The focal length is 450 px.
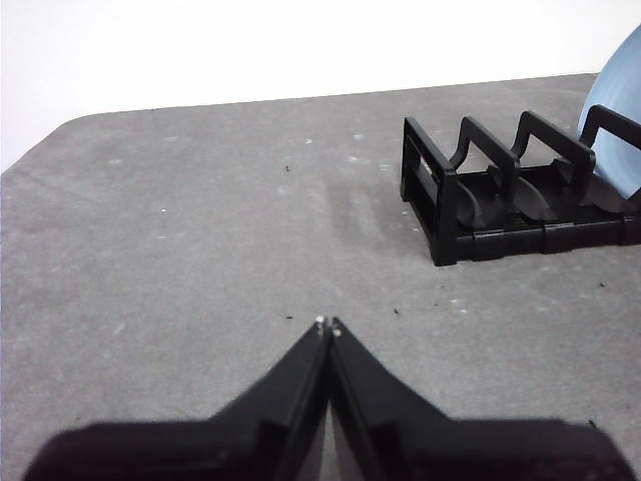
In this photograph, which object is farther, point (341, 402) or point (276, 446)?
point (341, 402)

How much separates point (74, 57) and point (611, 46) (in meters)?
0.870

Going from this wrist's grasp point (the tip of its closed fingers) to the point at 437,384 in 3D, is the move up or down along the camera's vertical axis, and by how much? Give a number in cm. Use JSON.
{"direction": "down", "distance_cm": 5.4}

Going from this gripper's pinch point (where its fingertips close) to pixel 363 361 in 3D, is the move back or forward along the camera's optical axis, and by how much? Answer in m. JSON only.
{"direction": "back", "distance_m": 0.031}

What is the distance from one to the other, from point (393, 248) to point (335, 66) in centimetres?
47.2

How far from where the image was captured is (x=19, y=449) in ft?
0.775

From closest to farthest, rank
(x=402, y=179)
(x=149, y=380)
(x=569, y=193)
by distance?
(x=149, y=380) → (x=569, y=193) → (x=402, y=179)

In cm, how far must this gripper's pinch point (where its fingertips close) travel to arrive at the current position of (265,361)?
15.7

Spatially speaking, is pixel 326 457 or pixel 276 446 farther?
pixel 326 457

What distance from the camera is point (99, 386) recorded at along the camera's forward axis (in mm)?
269

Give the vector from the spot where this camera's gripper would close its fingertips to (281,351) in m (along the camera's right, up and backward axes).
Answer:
(-0.029, -0.042, -0.151)

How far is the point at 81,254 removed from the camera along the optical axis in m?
0.388

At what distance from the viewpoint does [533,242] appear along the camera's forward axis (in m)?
0.353

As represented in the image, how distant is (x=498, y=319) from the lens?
29.9 centimetres

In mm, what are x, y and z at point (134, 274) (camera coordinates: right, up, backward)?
(-153, -26, -360)

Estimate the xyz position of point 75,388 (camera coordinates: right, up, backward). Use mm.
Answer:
(-148, -86, -268)

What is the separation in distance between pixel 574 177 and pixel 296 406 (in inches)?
13.07

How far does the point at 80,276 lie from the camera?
36.1 centimetres

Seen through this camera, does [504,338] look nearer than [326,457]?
No

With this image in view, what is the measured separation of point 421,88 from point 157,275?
0.566m

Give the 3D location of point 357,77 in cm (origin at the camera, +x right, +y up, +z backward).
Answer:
(4.8, 27.1, -75.6)

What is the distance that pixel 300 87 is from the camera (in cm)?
75.5

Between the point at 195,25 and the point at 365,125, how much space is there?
0.308 meters

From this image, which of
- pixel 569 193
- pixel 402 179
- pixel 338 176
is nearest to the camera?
pixel 569 193

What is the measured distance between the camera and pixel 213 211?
17.30 inches

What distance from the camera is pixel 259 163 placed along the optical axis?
1.743 feet

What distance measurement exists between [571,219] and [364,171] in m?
0.216
